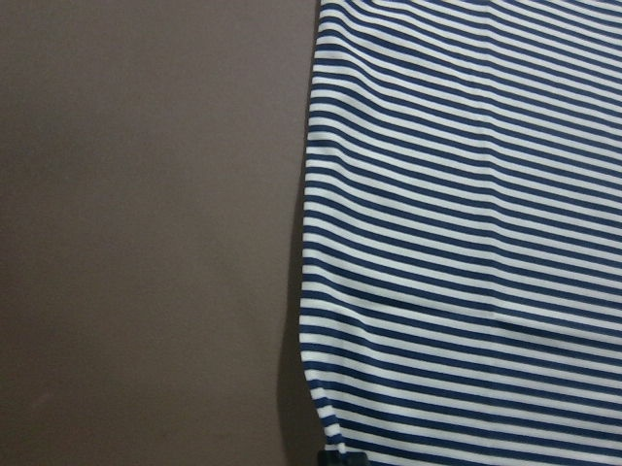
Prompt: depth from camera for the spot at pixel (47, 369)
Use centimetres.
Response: The spot at pixel (47, 369) sits about 16.1 centimetres away.

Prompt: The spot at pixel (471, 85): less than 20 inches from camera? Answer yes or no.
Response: yes

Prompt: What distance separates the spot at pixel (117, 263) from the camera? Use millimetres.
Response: About 172 millimetres.

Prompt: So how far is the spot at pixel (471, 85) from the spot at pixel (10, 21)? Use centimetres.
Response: ~20.5 centimetres

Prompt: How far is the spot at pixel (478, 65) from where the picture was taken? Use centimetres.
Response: Around 22.7 centimetres.

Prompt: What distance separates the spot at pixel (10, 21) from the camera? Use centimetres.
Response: About 18.0 centimetres from the camera.

